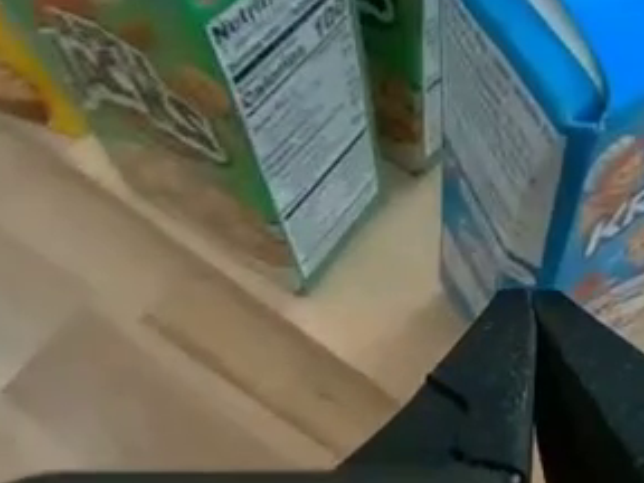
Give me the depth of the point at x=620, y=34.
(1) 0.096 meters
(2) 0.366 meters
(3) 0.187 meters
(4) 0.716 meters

1

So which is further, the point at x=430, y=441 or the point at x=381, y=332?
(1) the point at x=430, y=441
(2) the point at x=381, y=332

2

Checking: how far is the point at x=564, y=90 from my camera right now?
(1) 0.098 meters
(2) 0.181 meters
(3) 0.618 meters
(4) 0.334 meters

1

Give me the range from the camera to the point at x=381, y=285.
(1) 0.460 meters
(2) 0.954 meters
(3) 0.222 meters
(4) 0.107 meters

3

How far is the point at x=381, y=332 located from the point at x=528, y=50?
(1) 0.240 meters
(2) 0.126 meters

2

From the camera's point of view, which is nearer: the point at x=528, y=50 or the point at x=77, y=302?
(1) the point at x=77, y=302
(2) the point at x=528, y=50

2

